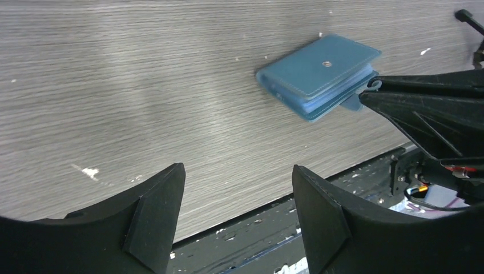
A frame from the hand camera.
Prompt: gripper aperture needed for the blue cover located at (315, 78)?
[A] 3 centimeters
[B] 19 centimeters
[C] 6 centimeters
[D] 11 centimeters
Response: [D] 11 centimeters

